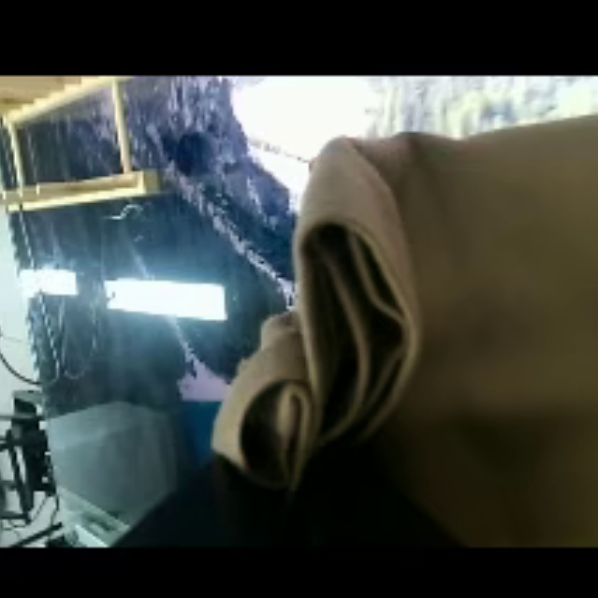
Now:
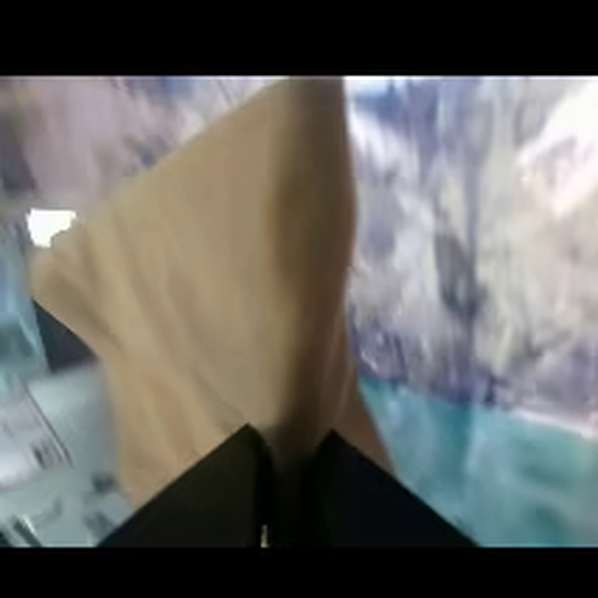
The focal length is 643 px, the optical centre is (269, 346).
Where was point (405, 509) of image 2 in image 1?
on the gripper
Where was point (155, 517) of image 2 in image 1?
on the gripper
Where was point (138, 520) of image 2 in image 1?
on the gripper
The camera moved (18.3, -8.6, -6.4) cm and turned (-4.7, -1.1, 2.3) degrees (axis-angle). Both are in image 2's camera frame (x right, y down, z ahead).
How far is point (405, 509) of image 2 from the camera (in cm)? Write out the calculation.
In image 1: it moves with the camera, so can't triangulate
Depth by eye ≈ 11.1 cm
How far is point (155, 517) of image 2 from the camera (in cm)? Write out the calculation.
In image 1: it moves with the camera, so can't triangulate
Depth by eye ≈ 10.7 cm
